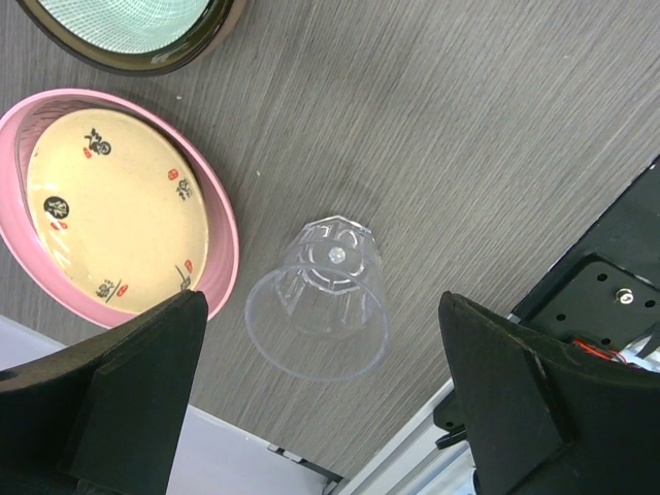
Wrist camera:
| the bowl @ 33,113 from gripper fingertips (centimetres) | 25.5 |
